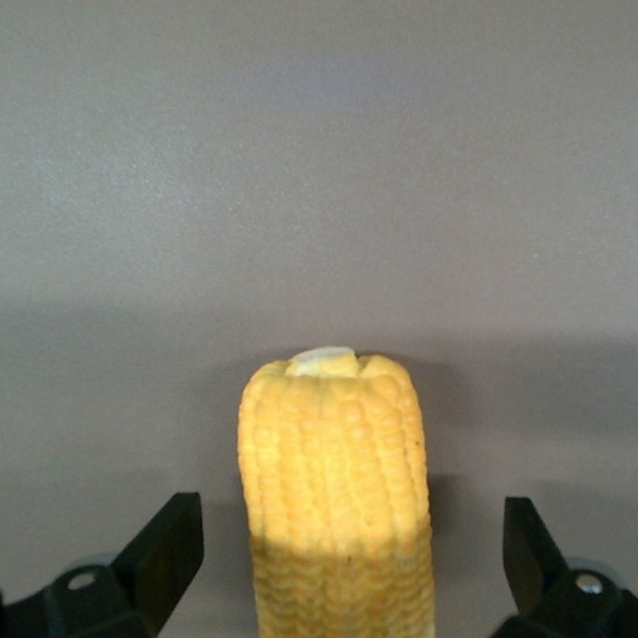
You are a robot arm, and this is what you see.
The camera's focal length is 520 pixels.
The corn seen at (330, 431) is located 53 mm from the end effector's fingertips.
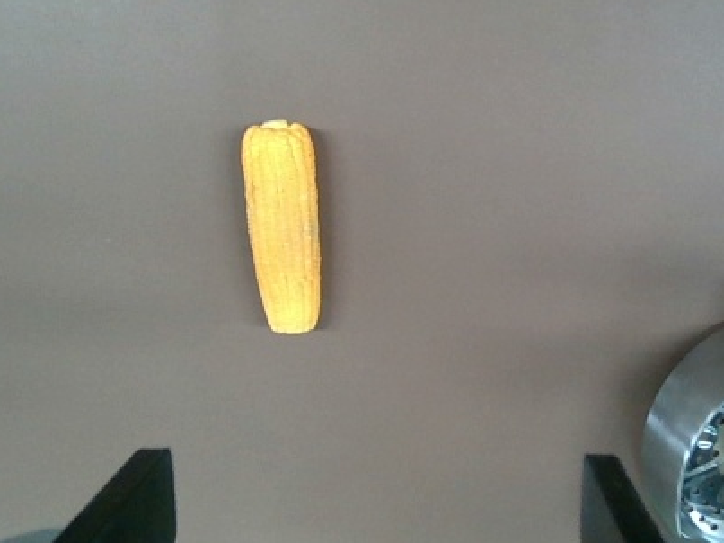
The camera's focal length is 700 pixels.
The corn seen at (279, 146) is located 345 mm from the end effector's fingertips.
